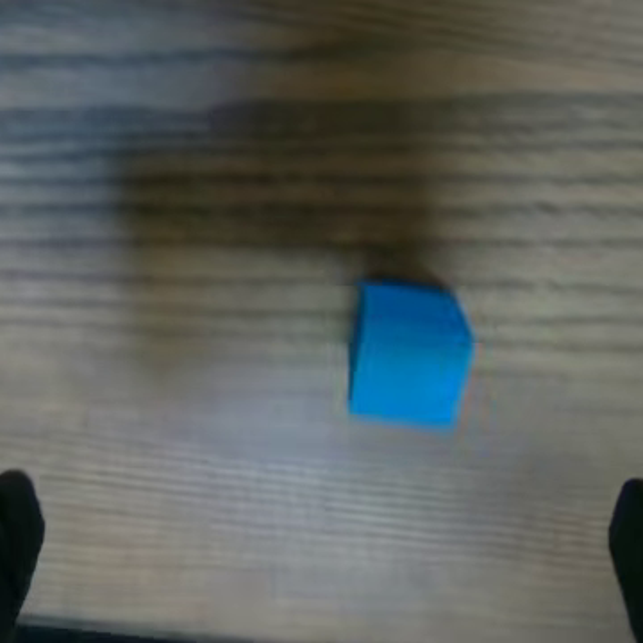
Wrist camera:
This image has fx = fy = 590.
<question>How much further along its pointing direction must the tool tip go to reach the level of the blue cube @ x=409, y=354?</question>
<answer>4.3cm.</answer>
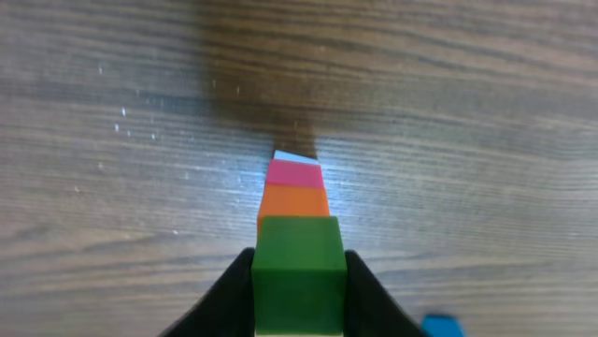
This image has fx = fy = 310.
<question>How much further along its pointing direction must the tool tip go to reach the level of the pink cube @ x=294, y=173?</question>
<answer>6.2cm.</answer>
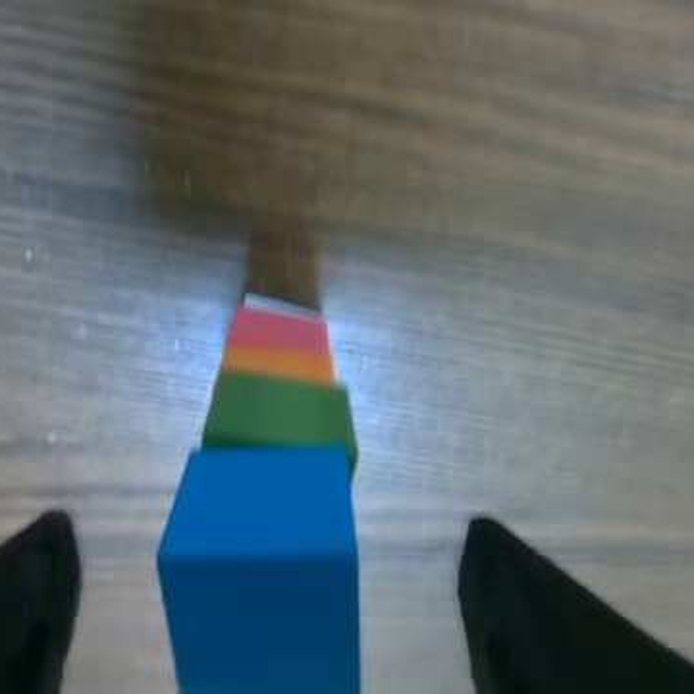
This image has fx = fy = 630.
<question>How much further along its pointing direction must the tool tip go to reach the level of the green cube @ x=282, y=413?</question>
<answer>3.2cm.</answer>
